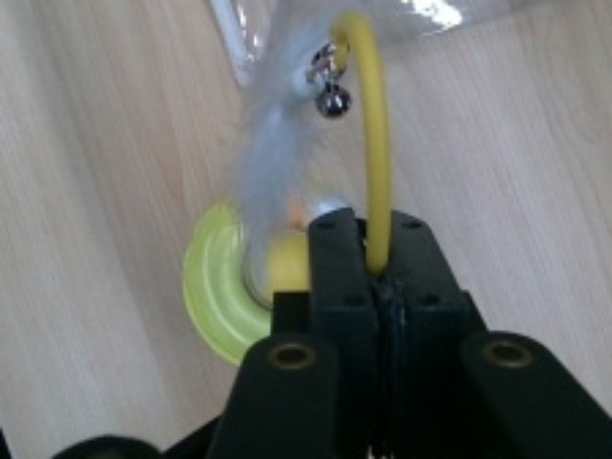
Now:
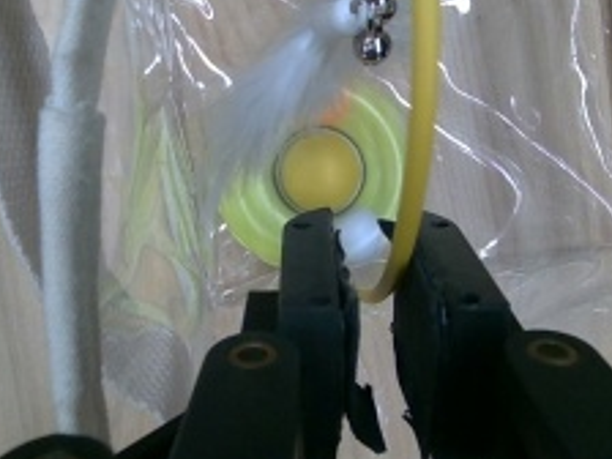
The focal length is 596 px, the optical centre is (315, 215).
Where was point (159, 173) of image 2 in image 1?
out of view
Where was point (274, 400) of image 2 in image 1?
on the gripper
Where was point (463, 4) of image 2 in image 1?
out of view
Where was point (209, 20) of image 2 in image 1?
out of view
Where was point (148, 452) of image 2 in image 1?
on the gripper
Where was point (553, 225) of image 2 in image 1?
out of view
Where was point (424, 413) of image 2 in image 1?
on the gripper
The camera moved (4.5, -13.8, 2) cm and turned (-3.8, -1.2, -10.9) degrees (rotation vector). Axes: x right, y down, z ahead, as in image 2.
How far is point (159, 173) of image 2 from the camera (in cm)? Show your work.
In image 1: out of view, so can't triangulate
Depth: about 28.6 cm
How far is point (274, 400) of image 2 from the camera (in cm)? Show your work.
In image 1: it moves with the camera, so can't triangulate
Depth: about 6.4 cm
